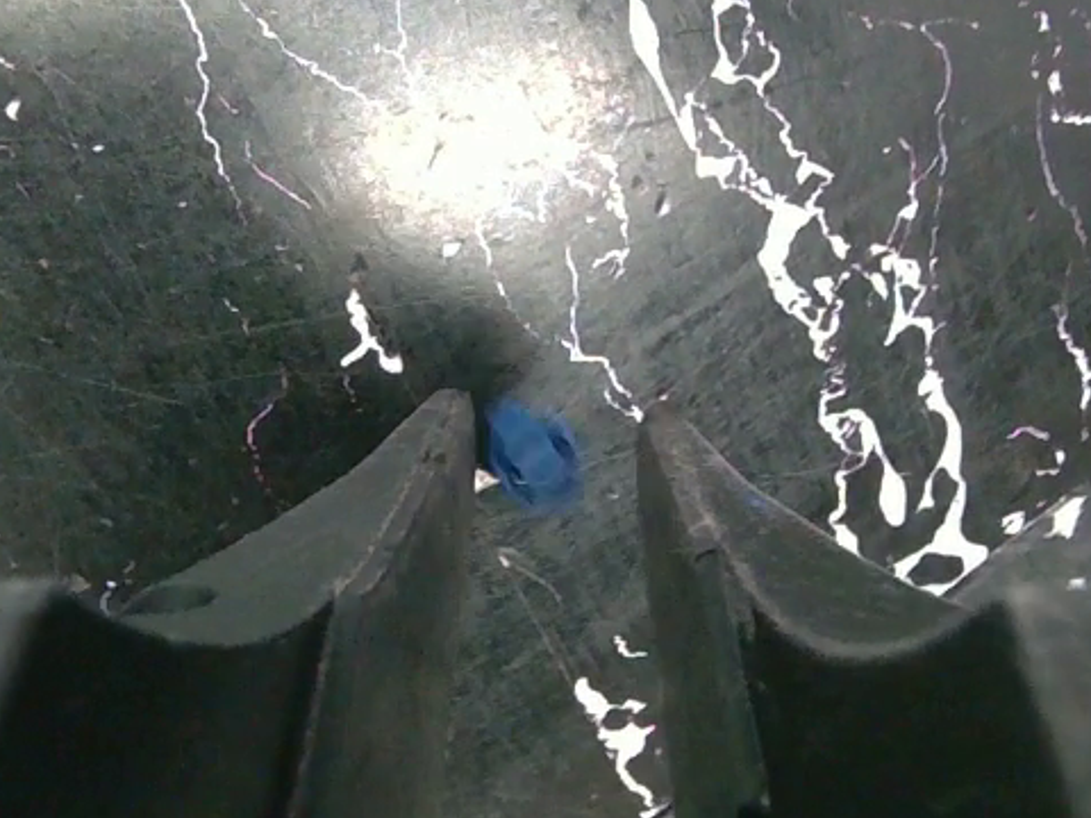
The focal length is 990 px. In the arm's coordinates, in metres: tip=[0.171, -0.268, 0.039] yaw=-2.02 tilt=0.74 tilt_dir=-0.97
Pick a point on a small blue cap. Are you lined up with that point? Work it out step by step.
Small blue cap: pixel (532, 448)
Spot straight below the gripper: (493, 369)
Gap right in the image ≈ 0.006 m
Gap up in the image ≈ -0.016 m
Image right, in the arm's axes = (cos(yaw), sin(yaw)) = (cos(-2.02), sin(-2.02)) = (-0.434, -0.901)
Image up, in the arm's axes = (-sin(yaw), cos(yaw)) = (0.901, -0.434)
Move = gap right × image right + gap up × image up = 0.006 × (-0.434, -0.901) + (-0.016) × (0.901, -0.434) = (-0.017, 0.002) m
New position = tip + move = (0.171, -0.268) + (-0.017, 0.002) = (0.154, -0.266) m
Distance to move = √((-0.017)² + 0.002²) = 0.017 m
Lined up (within 0.02 m)? 0.017 < 0.02, so yes
